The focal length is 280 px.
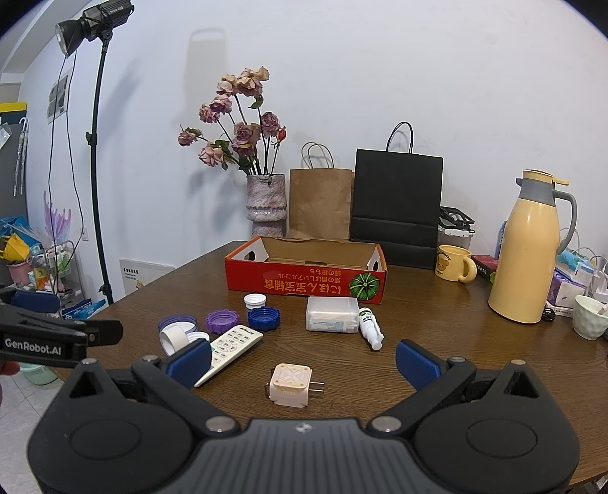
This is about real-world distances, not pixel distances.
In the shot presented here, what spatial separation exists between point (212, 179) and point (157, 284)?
1.773 feet

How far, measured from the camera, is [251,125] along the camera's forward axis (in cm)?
68.6

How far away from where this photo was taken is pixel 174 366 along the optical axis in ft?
0.306

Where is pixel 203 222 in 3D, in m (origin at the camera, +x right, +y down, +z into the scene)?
(-0.401, -0.208, 1.055)

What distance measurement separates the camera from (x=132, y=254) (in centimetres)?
123.4

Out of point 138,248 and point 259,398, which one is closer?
point 259,398

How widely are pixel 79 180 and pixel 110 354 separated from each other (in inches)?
59.62

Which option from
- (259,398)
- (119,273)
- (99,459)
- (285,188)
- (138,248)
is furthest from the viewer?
(119,273)

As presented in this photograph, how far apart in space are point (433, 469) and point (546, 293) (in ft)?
2.018

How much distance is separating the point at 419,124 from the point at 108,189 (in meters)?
1.432

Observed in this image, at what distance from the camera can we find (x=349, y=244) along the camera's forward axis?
730mm

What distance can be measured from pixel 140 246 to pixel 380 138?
1.148 m

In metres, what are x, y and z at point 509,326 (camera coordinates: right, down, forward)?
(0.404, 0.103, 0.447)

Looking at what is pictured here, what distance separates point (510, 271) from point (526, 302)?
0.074m

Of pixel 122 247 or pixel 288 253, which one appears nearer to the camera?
pixel 288 253

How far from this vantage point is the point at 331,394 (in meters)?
0.314

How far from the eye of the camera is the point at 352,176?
807 mm

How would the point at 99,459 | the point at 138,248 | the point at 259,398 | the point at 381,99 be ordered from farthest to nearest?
the point at 138,248, the point at 381,99, the point at 259,398, the point at 99,459

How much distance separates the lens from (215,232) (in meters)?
1.054

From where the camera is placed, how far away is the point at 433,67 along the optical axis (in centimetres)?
64.5

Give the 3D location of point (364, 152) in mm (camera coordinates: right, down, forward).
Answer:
(164, -339, 724)

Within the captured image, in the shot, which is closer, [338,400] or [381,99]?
[338,400]

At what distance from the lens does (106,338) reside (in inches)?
6.08
